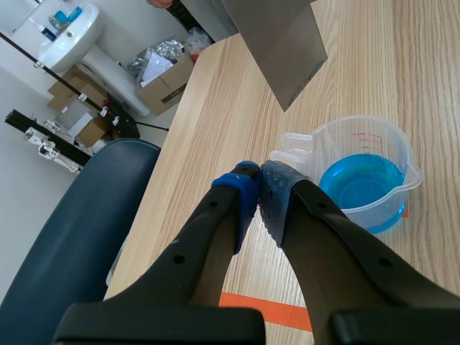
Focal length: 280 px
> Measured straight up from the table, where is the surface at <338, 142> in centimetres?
6.4
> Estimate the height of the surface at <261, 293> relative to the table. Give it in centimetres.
0.0
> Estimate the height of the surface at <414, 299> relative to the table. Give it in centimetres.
22.2
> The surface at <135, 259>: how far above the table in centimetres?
0.0
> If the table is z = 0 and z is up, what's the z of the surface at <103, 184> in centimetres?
4.0
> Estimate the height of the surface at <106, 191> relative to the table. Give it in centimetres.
3.0
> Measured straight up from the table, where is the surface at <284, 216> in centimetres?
20.0
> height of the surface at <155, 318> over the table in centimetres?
25.5
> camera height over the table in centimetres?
29.1
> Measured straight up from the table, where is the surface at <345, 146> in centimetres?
5.6
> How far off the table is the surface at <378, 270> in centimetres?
22.0
